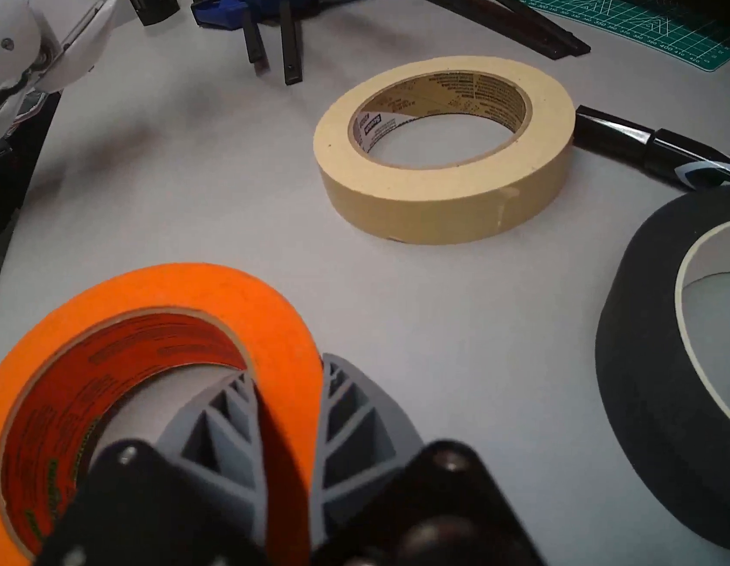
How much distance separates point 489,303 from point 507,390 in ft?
0.106

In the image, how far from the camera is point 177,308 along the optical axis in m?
0.132

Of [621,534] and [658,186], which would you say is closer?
[621,534]

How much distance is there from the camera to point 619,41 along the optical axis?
0.799 feet

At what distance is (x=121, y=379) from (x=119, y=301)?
0.035 meters

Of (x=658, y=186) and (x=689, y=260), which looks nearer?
(x=689, y=260)

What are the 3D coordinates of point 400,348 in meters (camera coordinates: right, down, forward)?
(0.013, 0.023, 0.150)

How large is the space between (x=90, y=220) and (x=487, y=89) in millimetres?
250

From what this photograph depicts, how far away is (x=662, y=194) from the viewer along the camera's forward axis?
168 mm

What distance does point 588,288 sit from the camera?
15.1 cm

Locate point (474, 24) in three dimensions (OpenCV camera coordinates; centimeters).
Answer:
(8.5, -18.7, 29.6)

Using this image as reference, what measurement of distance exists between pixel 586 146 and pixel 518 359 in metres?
0.110

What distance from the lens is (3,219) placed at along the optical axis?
1324 millimetres

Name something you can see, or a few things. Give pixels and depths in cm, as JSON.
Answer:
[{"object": "black tape roll", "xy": [674, 430], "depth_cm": 9.5}, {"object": "wide orange tape roll", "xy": [130, 294], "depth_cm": 13.6}, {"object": "black marker", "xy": [674, 156], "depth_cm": 16.1}, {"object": "cream tape roll", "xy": [448, 205], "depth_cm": 15.8}]

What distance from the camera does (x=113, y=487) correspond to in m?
0.060

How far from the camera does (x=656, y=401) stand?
0.329ft

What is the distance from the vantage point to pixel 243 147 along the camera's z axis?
0.256 meters

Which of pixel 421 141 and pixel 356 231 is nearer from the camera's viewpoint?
pixel 356 231
